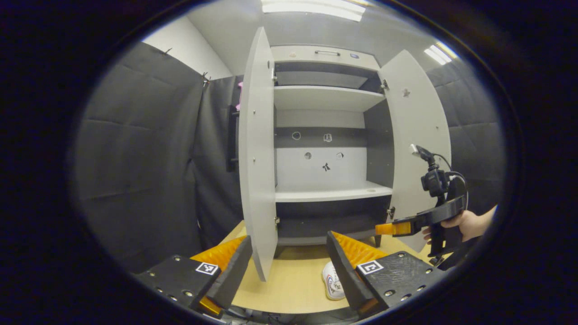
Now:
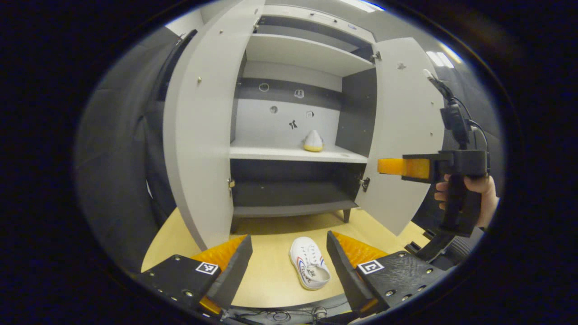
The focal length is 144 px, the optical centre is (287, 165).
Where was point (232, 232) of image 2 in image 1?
[275, 256]
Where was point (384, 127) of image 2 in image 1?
[402, 159]
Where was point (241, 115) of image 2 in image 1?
[280, 163]
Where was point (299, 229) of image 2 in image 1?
hidden
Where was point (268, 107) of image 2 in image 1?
[302, 154]
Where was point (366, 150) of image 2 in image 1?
[391, 182]
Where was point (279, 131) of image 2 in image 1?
[315, 175]
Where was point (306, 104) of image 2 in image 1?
[335, 146]
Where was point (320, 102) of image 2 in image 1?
[347, 142]
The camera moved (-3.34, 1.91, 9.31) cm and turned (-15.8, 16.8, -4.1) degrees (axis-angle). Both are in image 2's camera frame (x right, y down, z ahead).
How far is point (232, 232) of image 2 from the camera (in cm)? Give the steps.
Same point in image 1: (275, 256)
Lens distortion: too large to triangulate
Estimated depth ~ 42.9 cm
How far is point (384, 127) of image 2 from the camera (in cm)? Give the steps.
Same point in image 1: (402, 159)
Lens distortion: too large to triangulate
Estimated depth ~ 38.3 cm
